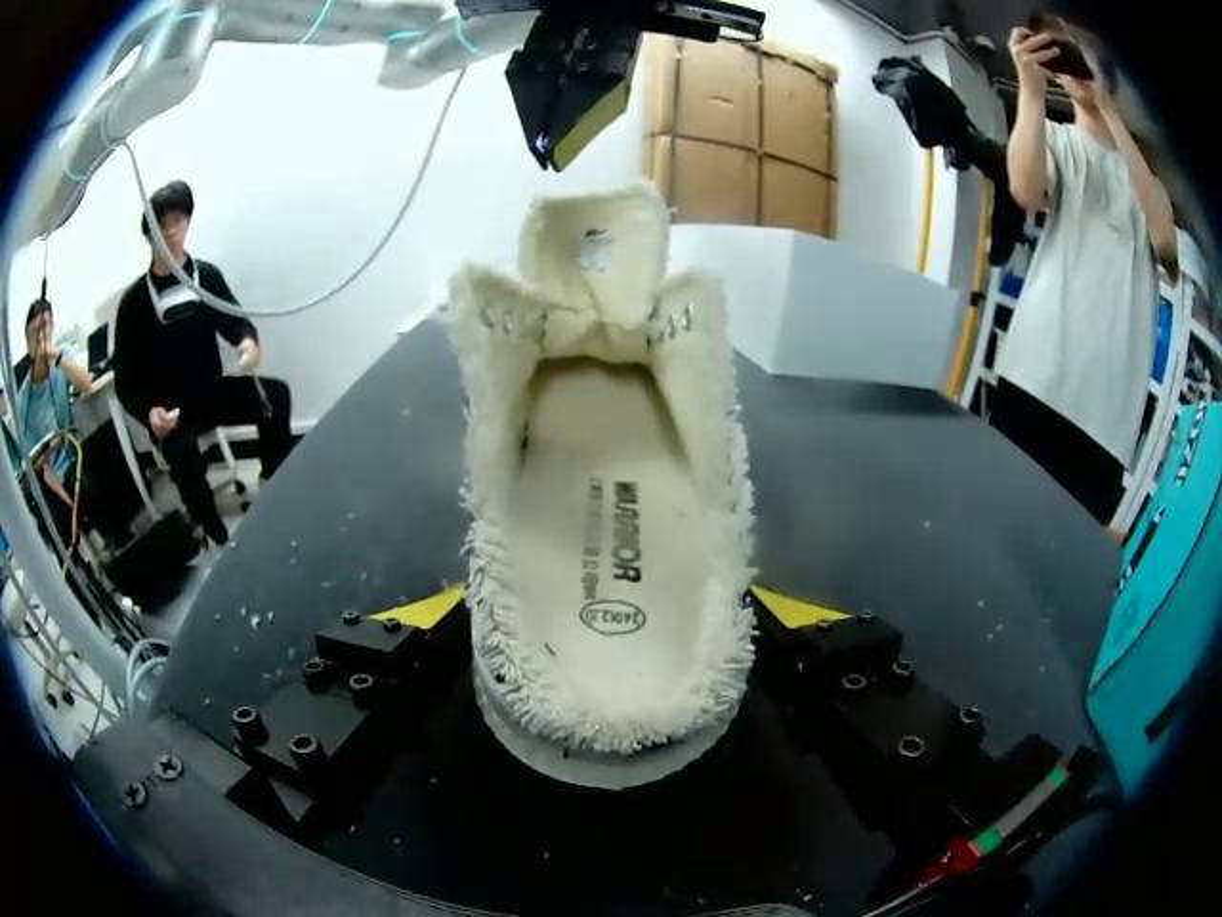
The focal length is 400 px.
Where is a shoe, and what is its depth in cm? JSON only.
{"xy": [718, 495], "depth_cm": 10.1}
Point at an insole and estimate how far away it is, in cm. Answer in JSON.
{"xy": [615, 518], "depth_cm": 13.7}
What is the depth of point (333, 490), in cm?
17.3
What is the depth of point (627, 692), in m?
0.081
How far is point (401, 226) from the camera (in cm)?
119.5
